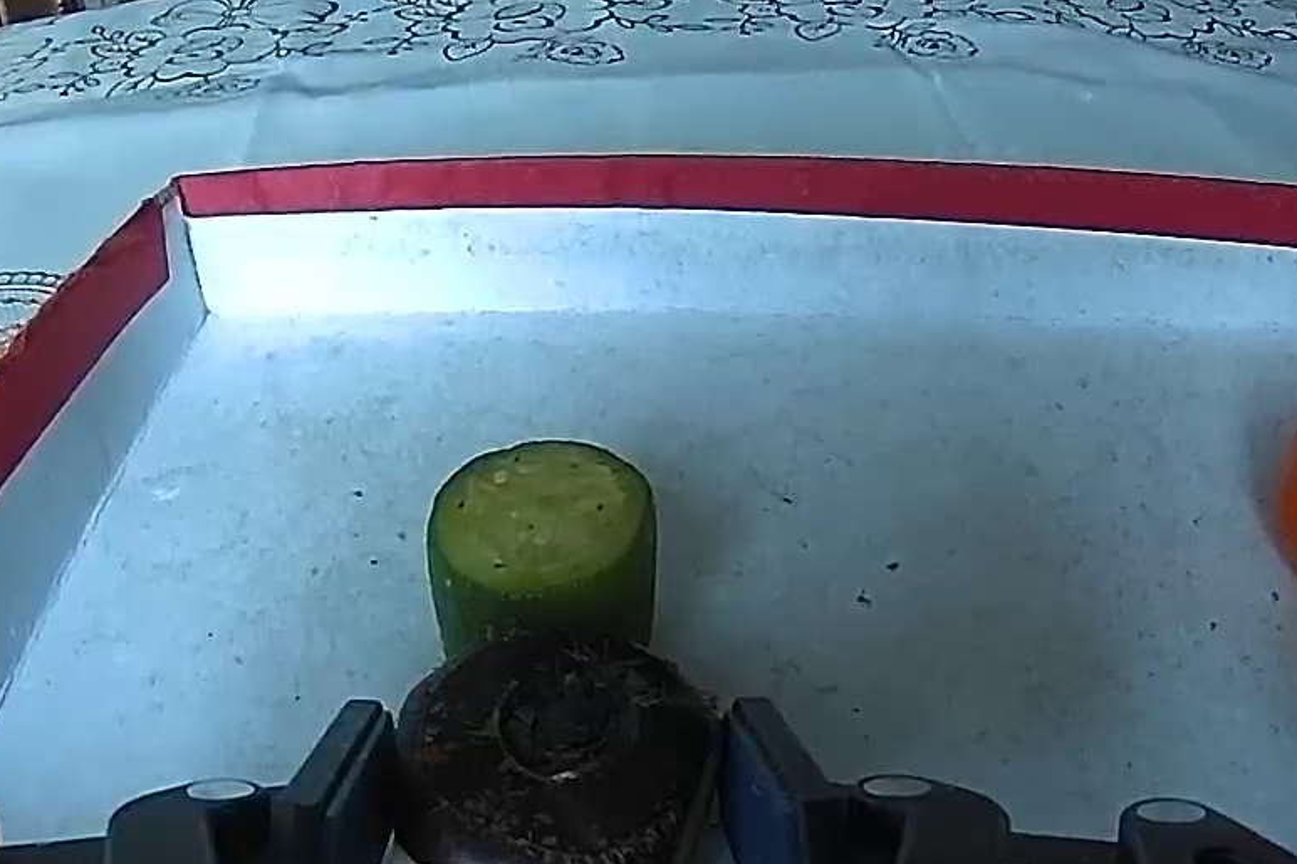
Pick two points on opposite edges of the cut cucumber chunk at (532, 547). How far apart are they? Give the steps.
Real size ~ 3.2 cm
Opposite edges: (427, 555), (656, 538)
Size in the image = sqrt((656 - 427)**2 + (555 - 538)**2) = 230 px
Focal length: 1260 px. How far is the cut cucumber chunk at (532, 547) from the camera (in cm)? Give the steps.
Distance = focal length * real size / size in the image = 1260 * 3.2 / 230 = 17.5 cm
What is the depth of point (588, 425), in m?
0.24
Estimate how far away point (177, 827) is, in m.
0.09
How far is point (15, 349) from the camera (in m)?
0.21
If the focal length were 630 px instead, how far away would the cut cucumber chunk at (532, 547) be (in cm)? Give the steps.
Distance = focal length * real size / size in the image = 630 * 3.2 / 230 = 8.8 cm
